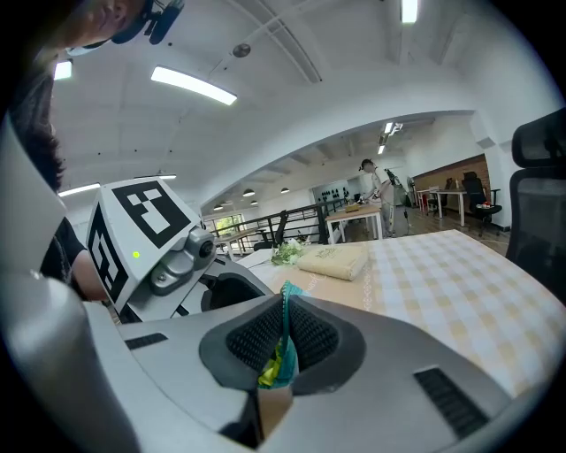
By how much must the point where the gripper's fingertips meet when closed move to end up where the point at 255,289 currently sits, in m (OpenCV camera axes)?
(-0.029, 0.017, 0.038)

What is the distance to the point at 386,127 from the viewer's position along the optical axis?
9.758 ft

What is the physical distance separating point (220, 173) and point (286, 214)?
2.744 m

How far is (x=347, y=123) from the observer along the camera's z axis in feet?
6.546

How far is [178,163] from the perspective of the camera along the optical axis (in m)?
3.589

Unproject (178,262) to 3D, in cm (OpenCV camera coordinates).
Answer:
(-8.7, 2.7, 8.9)

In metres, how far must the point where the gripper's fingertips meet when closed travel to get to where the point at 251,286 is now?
0.052

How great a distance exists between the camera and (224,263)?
0.146m

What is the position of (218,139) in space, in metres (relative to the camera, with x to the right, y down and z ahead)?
(-2.037, -2.711, 3.330)

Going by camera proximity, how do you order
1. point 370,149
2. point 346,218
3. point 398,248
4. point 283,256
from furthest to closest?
point 370,149 > point 346,218 > point 283,256 > point 398,248

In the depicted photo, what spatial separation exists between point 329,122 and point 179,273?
10.144 feet

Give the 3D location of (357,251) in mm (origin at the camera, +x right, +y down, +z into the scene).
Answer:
(249, 79, 432)

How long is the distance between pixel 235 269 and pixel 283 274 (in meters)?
0.385

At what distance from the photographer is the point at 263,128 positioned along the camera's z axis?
2.751m

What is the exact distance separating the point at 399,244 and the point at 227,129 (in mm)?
4457

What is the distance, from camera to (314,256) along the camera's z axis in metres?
0.505

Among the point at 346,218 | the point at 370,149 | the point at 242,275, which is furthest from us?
the point at 370,149

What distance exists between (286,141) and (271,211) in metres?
3.335

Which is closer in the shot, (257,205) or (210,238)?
(210,238)

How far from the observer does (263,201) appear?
5.768 meters

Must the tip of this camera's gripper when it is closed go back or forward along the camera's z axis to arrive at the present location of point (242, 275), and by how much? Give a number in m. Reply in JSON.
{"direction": "forward", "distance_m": 0.042}

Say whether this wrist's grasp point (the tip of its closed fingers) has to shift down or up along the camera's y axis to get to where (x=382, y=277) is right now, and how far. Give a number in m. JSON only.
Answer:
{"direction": "down", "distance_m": 0.082}

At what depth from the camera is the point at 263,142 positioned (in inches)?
114.16

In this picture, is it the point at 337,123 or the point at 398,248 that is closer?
the point at 398,248

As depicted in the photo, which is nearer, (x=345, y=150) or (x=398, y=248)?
(x=398, y=248)

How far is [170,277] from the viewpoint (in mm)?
79

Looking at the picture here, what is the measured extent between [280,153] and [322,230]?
1984 millimetres
